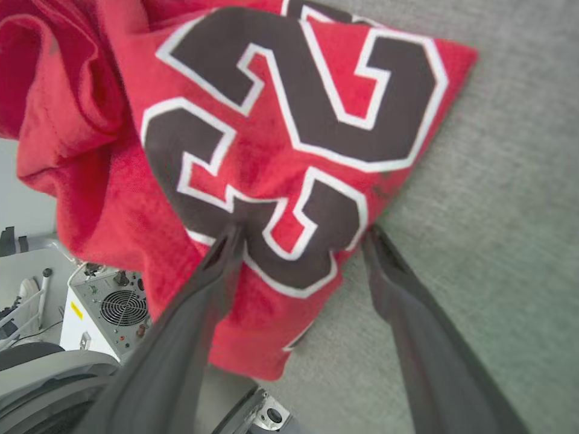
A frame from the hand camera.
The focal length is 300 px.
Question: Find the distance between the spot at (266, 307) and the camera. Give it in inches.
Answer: 4 inches.

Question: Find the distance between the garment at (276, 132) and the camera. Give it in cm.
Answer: 10 centimeters.

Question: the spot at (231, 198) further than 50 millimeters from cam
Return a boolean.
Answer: True

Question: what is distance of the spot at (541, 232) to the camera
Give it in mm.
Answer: 83 millimeters.

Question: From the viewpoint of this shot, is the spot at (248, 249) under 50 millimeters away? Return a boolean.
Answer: False

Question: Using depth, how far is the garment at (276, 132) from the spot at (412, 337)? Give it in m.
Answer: 0.07 meters.

